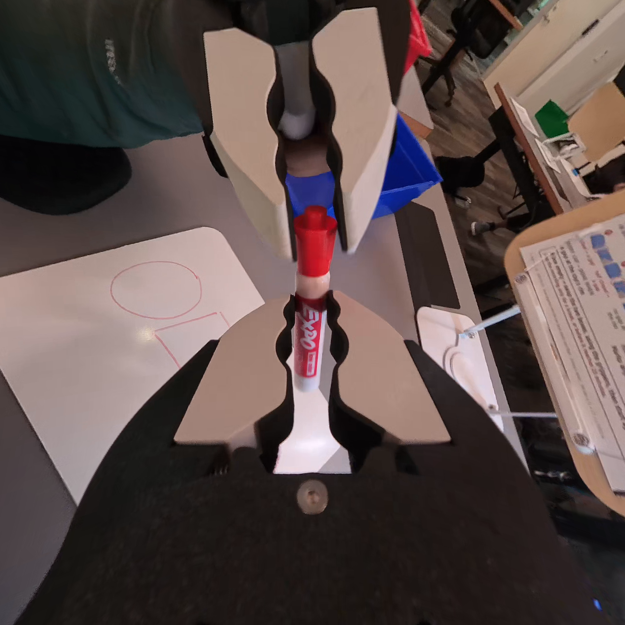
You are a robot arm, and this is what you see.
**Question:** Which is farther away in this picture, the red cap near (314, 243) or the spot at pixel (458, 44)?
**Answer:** spot at pixel (458, 44)

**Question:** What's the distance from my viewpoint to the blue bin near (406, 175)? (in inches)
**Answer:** 19.8

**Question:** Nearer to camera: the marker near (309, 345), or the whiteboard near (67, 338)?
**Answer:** marker

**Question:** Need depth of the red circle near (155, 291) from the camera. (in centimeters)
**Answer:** 28.3

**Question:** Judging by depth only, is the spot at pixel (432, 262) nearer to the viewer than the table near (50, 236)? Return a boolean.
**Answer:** False

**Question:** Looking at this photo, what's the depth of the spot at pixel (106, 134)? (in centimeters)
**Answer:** 23.3

